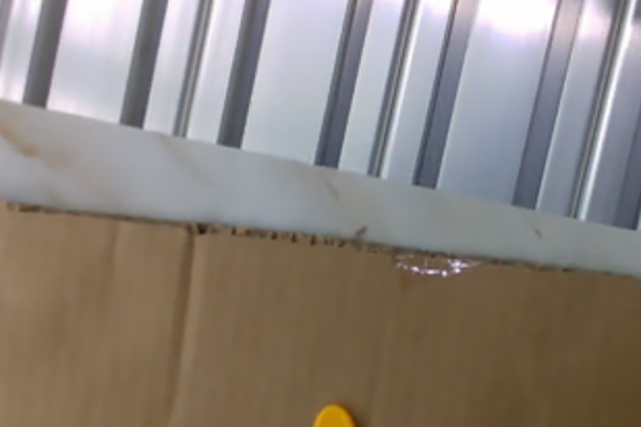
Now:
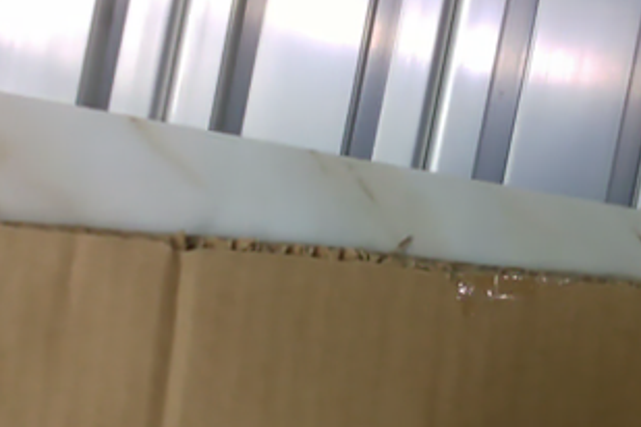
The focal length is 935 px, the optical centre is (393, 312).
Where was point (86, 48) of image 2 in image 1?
[127, 81]
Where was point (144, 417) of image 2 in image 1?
[167, 356]
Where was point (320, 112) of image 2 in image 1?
[300, 132]
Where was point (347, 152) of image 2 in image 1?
[319, 162]
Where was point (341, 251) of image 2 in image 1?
[313, 238]
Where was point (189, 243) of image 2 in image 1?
[201, 229]
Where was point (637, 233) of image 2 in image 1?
[535, 228]
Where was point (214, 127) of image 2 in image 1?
[221, 142]
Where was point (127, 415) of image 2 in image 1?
[155, 354]
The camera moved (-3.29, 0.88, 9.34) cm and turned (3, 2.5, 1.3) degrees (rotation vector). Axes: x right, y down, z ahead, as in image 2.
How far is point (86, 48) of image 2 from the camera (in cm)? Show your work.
In image 1: (127, 81)
Lens distortion: small
Without the rotation = (127, 81) rotated by (-3, -2.5, -1.3) degrees = (81, 136)
Disparity in y = 136 - 48 = 88 px
Pixels from centre = 136 - 312 = -176 px
Depth = (focal length × move down - pixels from centre × move ahead) / disparity = (935 × 0.88 - (-176) × 9.34) / 88 = (822.8 - (-1643.84)) / 88 = 2466.64 / 88 = 28.0 cm
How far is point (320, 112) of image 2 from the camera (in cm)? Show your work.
In image 1: (300, 132)
Lens distortion: small
Without the rotation = (300, 132) rotated by (-3, -2.5, -1.3) degrees = (256, 184)
Disparity in y = 184 - 112 = 72 px
Pixels from centre = 184 - 312 = -128 px
Depth = (focal length × move down - pixels from centre × move ahead) / disparity = (935 × 0.88 - (-128) × 9.34) / 72 = (822.8 - (-1195.52)) / 72 = 2018.32 / 72 = 28.0 cm
